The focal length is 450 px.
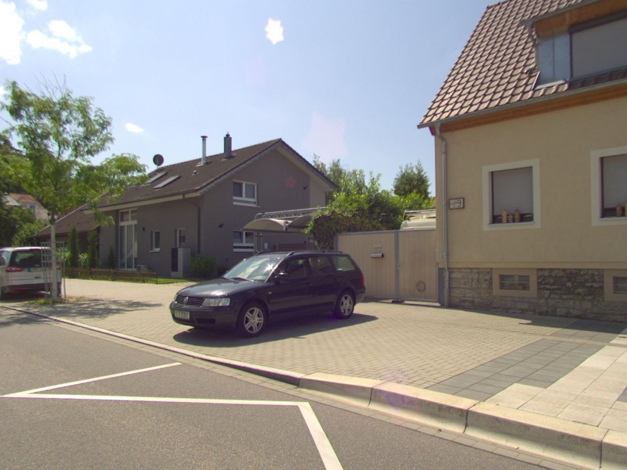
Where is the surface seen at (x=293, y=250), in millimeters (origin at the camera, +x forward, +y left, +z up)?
(29840, 1361, -983)

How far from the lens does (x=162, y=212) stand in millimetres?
27149

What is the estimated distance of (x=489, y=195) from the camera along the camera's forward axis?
37.3 ft

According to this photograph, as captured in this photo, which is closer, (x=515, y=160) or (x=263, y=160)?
(x=515, y=160)

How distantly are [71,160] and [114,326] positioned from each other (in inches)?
306

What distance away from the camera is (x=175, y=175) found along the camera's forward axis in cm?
3358

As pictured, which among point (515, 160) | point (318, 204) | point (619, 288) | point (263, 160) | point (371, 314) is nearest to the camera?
point (619, 288)

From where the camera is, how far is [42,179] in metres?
13.2

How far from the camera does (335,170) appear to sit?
160 feet

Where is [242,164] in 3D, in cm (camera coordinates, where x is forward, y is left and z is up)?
(2755, 433, 419)

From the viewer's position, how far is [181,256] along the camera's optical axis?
24.1 m

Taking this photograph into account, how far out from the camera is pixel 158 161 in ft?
118

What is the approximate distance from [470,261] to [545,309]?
200 cm

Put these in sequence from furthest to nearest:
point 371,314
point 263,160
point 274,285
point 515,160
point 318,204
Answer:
point 318,204
point 263,160
point 371,314
point 515,160
point 274,285

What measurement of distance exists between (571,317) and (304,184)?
74.2ft

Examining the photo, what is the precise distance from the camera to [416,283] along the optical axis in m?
12.7

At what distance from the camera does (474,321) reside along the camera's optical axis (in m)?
11.0

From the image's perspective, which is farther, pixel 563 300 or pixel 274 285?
pixel 563 300

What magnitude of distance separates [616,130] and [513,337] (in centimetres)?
486

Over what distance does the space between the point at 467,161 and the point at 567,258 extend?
3283mm

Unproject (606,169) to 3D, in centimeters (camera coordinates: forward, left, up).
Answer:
(995, -634, 137)

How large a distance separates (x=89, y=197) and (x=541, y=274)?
13659mm
